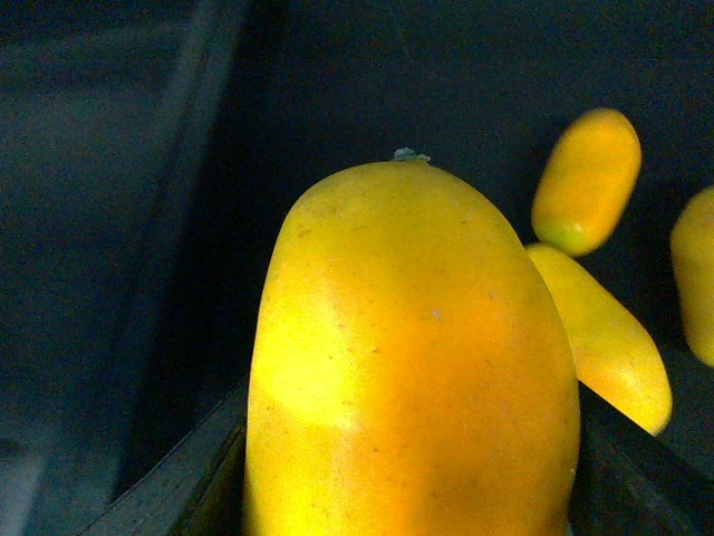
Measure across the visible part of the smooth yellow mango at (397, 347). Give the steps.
Physical size ≈ 5.4 cm
Opposite edges: (254, 347), (569, 347)
Size in the image = 569 - 254 = 315 px
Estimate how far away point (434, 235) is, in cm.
7.1
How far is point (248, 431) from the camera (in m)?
0.074
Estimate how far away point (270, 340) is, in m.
0.072
